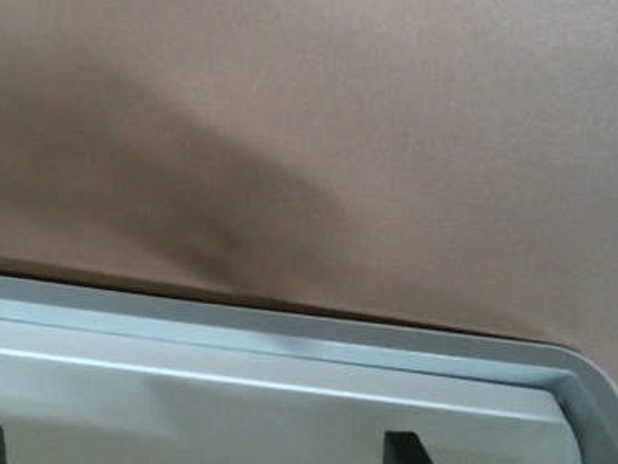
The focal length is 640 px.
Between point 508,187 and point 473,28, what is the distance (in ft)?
0.15

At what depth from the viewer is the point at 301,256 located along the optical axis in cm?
19.5

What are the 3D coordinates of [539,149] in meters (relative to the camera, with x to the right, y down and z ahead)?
(0.061, -0.022, 0.178)

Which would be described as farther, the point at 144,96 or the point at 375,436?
the point at 375,436

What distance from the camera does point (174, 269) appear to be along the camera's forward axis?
0.640ft

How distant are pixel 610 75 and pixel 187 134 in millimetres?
108

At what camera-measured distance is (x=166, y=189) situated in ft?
0.59

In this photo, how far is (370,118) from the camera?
0.559ft

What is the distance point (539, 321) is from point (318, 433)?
0.08m

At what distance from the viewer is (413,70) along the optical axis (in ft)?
0.54

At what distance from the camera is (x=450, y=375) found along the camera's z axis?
20.5cm

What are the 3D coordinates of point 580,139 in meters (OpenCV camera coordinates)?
(0.071, -0.024, 0.177)

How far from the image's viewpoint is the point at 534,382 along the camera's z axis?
0.21 meters

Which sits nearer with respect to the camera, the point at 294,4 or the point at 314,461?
the point at 294,4

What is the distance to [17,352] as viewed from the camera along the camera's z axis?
0.567 ft

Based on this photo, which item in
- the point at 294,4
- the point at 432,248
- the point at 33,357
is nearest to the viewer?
the point at 294,4

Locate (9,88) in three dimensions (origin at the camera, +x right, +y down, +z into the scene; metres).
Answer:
(-0.079, -0.038, 0.159)

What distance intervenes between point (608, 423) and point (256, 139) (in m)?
0.13

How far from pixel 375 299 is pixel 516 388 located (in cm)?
5.2

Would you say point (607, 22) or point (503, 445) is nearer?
point (607, 22)

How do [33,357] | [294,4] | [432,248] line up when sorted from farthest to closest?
1. [432,248]
2. [33,357]
3. [294,4]

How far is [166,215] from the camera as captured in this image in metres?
0.18
